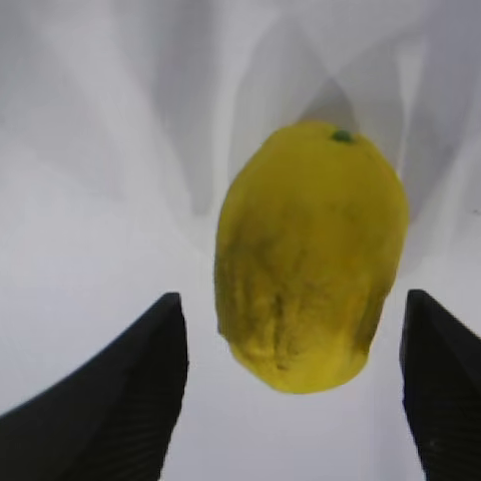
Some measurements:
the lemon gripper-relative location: 0.3 cm to the right, then 2.6 cm up, then 1.3 cm back.
